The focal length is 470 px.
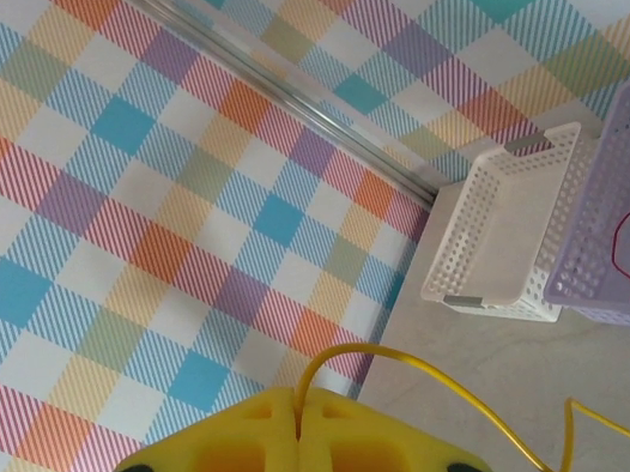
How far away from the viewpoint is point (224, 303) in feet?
2.930

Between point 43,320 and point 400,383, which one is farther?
point 400,383

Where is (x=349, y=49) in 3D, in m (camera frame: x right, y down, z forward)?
(0.059, -0.329, 0.832)

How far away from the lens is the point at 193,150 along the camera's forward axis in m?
0.908

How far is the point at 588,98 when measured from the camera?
72.3 centimetres

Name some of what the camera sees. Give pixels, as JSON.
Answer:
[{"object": "yellow cable", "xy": [416, 362]}]

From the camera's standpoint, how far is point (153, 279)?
84.1 centimetres

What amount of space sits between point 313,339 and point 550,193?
0.512m

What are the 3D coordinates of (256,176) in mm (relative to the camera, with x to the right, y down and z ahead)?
(-120, -121, 960)

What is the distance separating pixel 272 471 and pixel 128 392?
835 mm

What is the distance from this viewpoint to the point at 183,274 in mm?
866

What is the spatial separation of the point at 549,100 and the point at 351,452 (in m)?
0.811

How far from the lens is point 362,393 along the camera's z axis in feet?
3.055

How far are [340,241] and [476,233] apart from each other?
291mm

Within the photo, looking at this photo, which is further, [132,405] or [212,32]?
[212,32]

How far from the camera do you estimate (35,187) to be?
77.6 cm

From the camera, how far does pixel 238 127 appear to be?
0.957 meters

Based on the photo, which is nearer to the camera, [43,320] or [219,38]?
[43,320]
